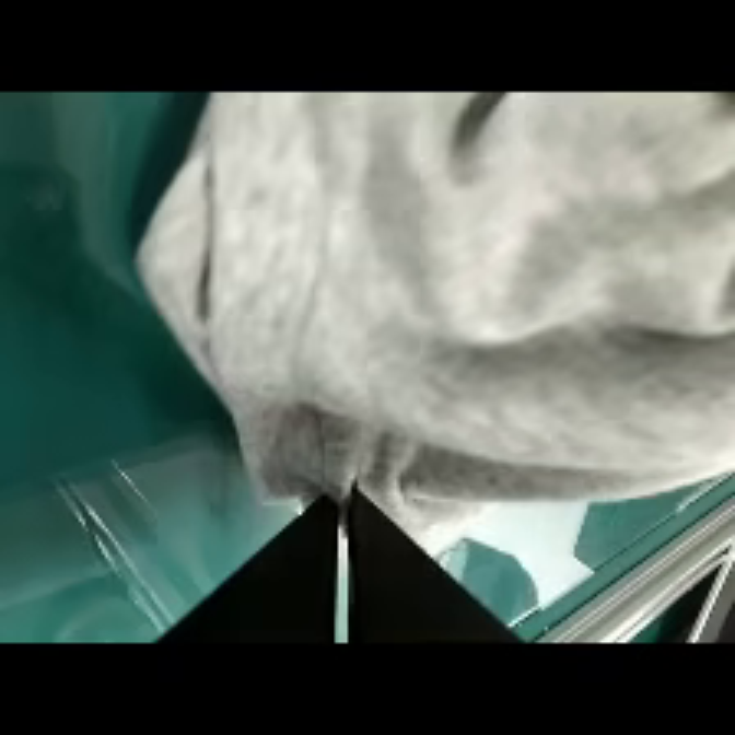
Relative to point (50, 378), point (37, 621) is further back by 23 millimeters.
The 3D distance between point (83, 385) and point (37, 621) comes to 53 millimeters.
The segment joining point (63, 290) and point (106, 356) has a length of 15 millimeters.
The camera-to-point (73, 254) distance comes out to 125 millimeters.
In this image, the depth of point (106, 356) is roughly 137 millimeters.
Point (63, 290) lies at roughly 127 millimeters from the camera.
